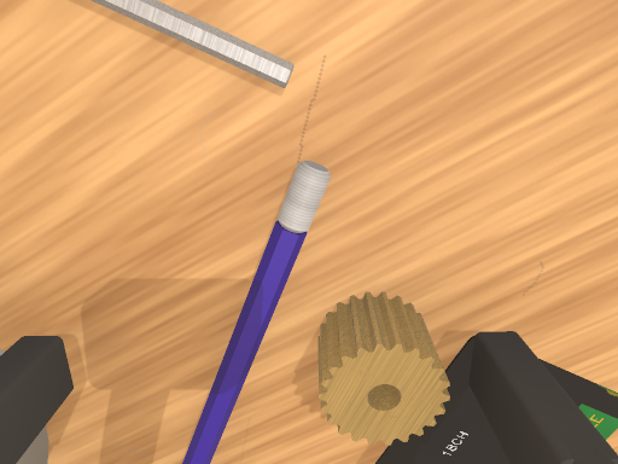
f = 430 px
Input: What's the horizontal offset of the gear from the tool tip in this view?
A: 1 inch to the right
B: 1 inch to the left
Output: A: 1 inch to the right
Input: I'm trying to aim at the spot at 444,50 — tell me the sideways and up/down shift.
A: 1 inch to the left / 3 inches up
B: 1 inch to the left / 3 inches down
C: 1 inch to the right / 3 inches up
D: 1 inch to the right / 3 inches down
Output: C: 1 inch to the right / 3 inches up
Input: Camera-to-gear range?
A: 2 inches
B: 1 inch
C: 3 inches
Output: C: 3 inches
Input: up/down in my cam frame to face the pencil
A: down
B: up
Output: B: up
